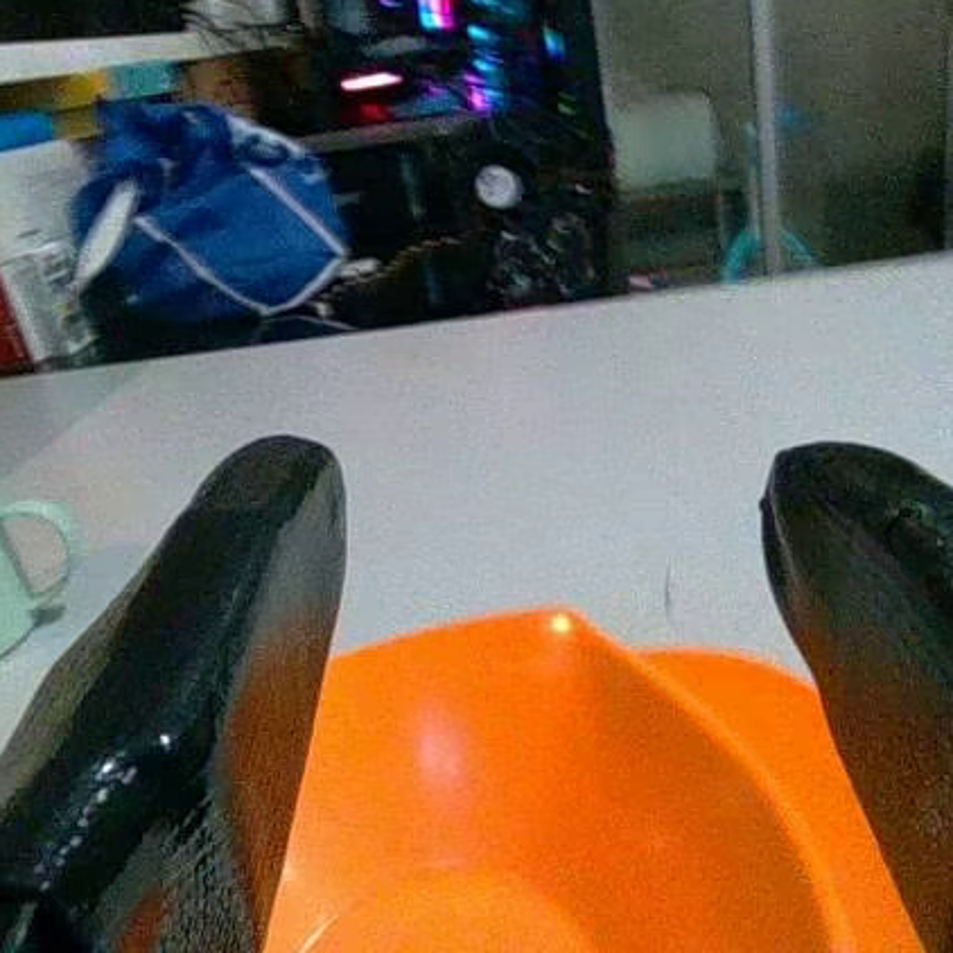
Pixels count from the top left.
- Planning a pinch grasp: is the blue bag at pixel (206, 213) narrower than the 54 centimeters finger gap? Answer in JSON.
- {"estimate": true}
